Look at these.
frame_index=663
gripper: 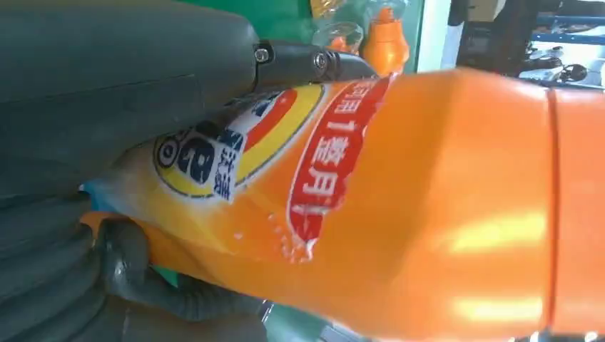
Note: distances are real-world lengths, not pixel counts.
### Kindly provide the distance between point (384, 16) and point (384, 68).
Roughly 7.0 cm

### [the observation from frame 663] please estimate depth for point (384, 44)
Roughly 43.1 cm

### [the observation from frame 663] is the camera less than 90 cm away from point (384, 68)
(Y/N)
Y

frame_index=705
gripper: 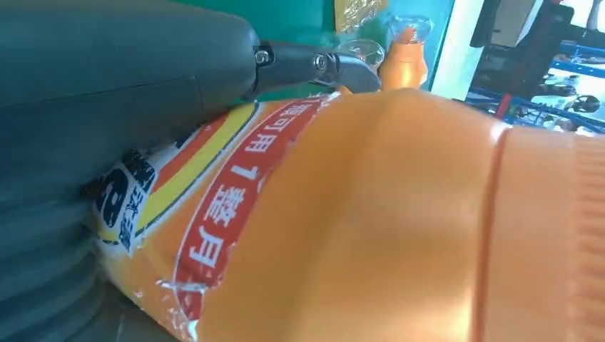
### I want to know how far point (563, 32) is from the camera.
Roughly 117.2 cm

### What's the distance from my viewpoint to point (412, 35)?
Roughly 41.9 cm

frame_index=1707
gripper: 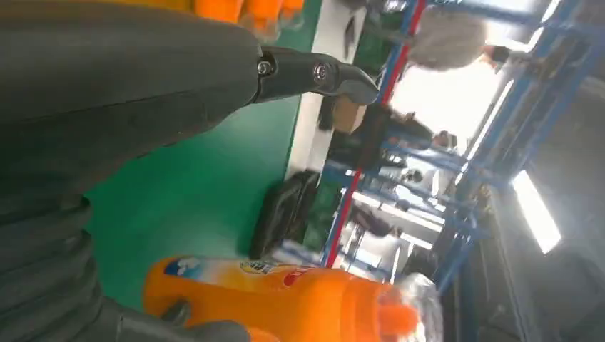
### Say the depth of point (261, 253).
Roughly 83.0 cm

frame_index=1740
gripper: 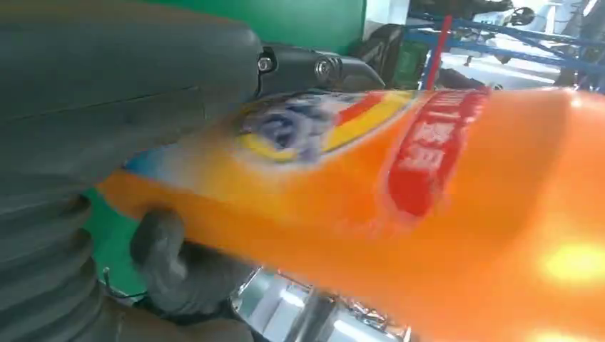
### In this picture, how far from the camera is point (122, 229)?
Roughly 27.5 cm

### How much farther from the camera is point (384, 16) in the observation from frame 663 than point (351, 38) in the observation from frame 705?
6.2 cm

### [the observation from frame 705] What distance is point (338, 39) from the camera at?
Roughly 34.3 cm

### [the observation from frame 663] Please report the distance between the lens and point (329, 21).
Roughly 37.1 cm

